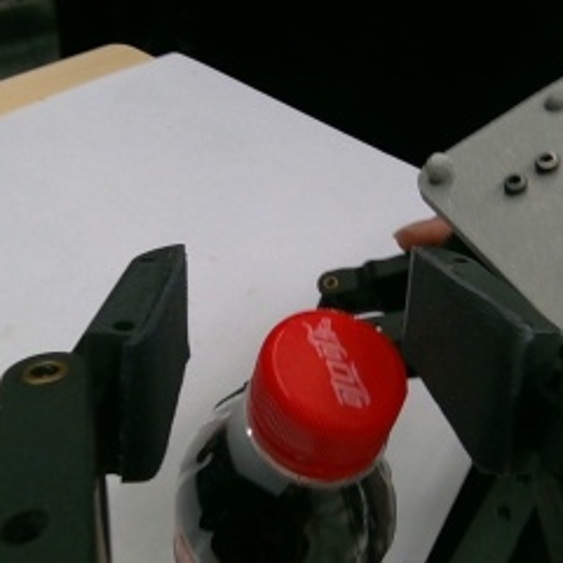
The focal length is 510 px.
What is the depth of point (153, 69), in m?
0.590
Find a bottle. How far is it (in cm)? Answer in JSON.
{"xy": [285, 489], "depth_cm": 11.2}
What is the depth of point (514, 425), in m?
0.076
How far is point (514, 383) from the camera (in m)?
0.075
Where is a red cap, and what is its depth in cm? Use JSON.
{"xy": [329, 378], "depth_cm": 10.2}
